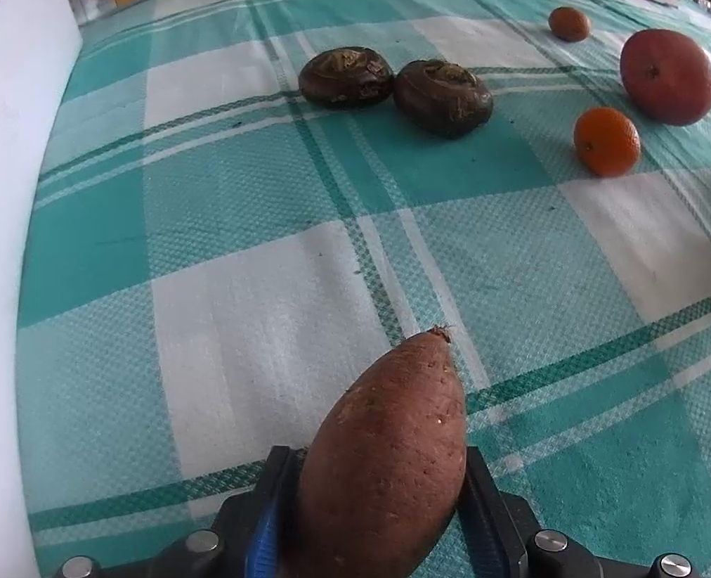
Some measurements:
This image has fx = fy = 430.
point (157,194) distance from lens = 176 millimetres
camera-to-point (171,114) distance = 207 millimetres
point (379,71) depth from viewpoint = 195 millimetres
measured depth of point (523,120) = 205 millimetres
